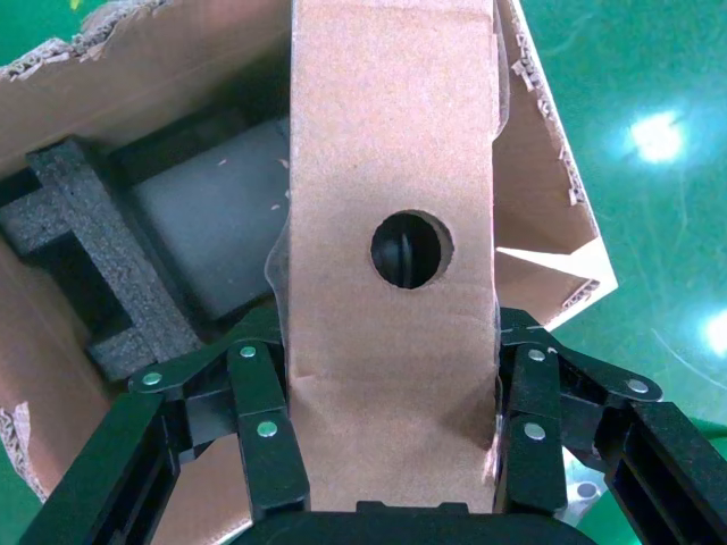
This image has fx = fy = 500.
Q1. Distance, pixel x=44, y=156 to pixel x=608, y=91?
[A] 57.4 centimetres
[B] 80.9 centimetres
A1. A

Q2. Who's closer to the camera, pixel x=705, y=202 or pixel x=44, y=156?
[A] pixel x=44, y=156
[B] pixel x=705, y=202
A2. A

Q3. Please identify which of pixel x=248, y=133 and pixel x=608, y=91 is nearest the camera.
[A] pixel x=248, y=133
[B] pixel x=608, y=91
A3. A

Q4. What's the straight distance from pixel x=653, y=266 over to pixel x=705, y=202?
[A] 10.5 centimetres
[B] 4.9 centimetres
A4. A

